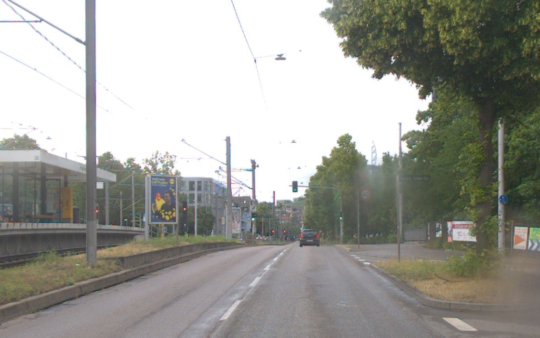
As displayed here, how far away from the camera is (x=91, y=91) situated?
65.7 feet

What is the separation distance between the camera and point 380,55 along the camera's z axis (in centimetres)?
1549

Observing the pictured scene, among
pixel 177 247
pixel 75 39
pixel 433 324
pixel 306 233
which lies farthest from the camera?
pixel 306 233

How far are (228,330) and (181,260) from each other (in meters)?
17.9

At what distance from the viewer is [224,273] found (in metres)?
22.1

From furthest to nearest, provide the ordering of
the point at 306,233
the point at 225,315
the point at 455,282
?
the point at 306,233 → the point at 455,282 → the point at 225,315

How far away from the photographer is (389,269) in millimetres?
21373

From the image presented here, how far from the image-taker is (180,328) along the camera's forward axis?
10714 mm

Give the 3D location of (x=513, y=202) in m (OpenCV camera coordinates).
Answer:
(12.46, 1.60, 39.13)

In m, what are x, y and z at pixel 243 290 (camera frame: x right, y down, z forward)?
(-0.56, 2.42, 16.19)

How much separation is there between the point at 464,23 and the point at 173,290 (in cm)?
783

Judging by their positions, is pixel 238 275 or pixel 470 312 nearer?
pixel 470 312

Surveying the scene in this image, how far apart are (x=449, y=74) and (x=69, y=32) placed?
9653mm

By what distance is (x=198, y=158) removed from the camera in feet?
184

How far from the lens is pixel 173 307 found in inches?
527

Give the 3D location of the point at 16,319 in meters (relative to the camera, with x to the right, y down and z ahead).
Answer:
(-3.79, 2.16, 11.83)

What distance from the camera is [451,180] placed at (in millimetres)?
38743

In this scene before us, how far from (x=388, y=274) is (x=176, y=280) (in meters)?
5.56

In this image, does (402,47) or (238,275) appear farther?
(238,275)

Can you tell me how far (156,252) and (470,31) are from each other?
1412 cm

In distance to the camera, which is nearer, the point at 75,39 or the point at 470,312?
the point at 470,312

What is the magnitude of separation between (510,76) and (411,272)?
6.23 meters

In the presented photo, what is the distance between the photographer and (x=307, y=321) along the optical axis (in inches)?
439
